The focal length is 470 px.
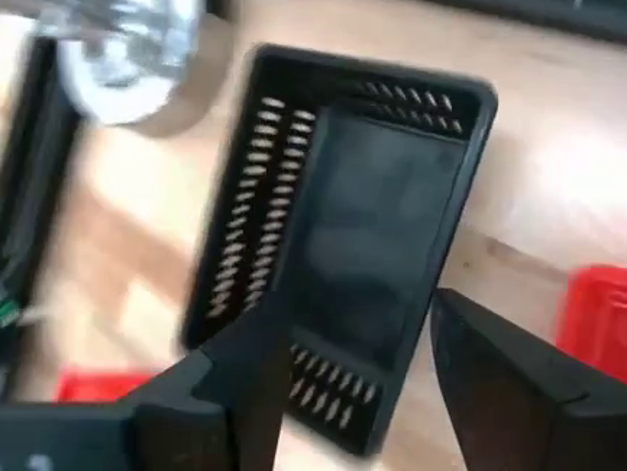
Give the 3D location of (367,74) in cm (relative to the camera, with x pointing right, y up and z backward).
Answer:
(2.5, 7.6, -22.0)

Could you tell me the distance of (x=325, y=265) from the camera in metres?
0.29

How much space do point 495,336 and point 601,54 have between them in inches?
8.43

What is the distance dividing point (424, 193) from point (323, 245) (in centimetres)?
7.1

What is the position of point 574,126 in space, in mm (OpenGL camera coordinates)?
(131, 55, -232)

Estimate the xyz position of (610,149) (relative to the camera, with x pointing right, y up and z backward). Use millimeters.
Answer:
(144, 42, -224)

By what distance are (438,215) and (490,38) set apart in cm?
10.2

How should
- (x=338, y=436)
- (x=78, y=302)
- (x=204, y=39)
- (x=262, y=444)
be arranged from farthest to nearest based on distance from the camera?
(x=78, y=302) > (x=204, y=39) > (x=338, y=436) > (x=262, y=444)

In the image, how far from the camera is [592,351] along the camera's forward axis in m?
0.21

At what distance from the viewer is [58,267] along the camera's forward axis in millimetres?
438

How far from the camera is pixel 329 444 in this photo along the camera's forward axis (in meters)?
0.21

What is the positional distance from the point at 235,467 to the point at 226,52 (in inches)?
12.95

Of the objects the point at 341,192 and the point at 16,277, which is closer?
the point at 341,192

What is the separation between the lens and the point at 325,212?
0.30 metres

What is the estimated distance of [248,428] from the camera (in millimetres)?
68

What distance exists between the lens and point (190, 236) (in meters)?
0.36

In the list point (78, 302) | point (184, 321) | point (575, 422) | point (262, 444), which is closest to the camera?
point (575, 422)

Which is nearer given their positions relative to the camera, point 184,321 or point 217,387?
point 217,387

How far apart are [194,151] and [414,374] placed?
0.23 m

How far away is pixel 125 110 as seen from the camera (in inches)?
13.51

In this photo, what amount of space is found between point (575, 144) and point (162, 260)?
29.3 cm

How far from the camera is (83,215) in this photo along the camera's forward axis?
427mm

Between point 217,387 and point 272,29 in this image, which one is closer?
point 217,387
